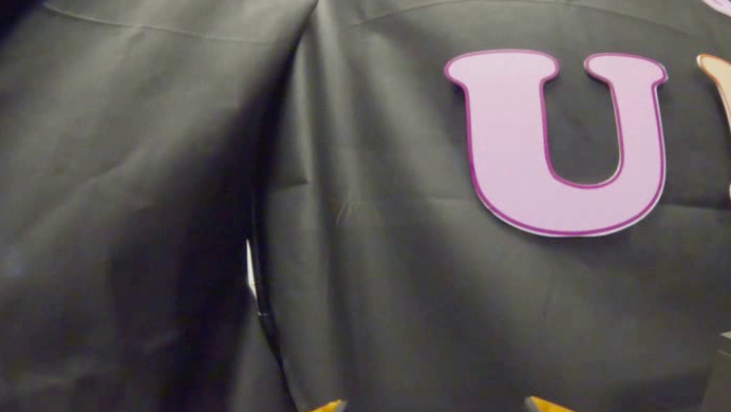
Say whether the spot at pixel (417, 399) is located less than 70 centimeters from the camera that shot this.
yes

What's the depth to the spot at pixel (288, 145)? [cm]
Close to 37.6 centimeters.

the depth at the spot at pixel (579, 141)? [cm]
The camera is 28.0 centimeters from the spot at pixel (579, 141).

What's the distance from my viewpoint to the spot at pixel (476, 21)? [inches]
The spot at pixel (476, 21) sits about 12.9 inches away.

